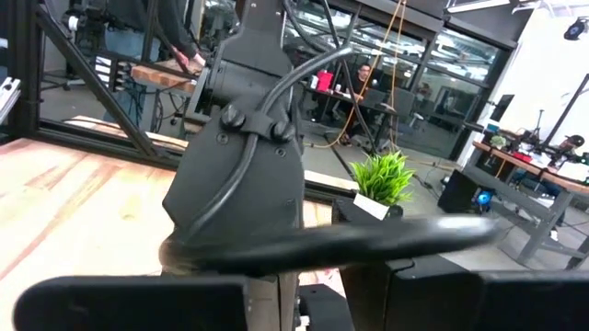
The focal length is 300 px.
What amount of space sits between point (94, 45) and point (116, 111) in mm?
1306

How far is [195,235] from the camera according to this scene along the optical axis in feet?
0.391

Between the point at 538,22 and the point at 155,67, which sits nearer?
the point at 155,67

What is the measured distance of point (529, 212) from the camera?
111.36 inches

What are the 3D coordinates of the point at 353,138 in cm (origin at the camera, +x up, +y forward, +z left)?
(41.2, 487.5, -94.3)

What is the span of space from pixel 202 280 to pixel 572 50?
555.4cm

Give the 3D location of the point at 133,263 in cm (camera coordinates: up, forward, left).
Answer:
(-12.2, 36.2, 19.8)

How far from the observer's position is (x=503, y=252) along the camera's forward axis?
286.1 centimetres

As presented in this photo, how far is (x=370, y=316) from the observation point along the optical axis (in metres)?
0.072

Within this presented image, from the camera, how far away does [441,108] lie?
4974 mm

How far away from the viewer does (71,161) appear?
0.525 m

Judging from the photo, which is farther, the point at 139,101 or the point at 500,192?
the point at 500,192

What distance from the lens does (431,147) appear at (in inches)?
201.92

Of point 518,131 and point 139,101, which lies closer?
point 139,101

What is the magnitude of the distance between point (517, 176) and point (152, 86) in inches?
142.10

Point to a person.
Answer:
(363, 78)

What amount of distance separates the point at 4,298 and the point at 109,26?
5.652ft

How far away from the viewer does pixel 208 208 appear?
4.96 inches
